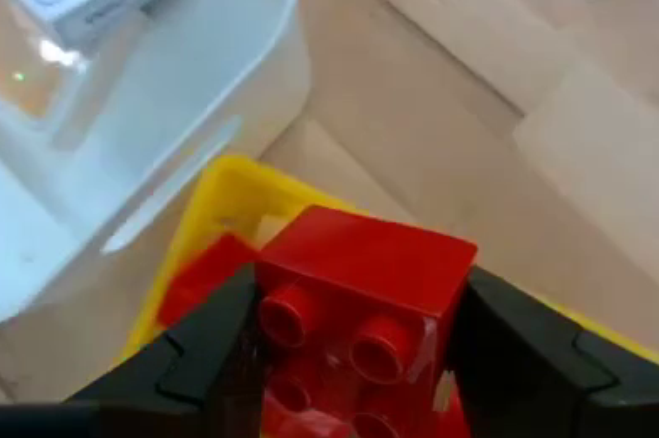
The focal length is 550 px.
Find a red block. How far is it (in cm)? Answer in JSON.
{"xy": [361, 277], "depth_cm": 8.5}
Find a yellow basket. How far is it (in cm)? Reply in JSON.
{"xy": [245, 194], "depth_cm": 16.6}
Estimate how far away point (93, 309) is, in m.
0.228
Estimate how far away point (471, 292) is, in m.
0.089
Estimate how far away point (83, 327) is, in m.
0.228
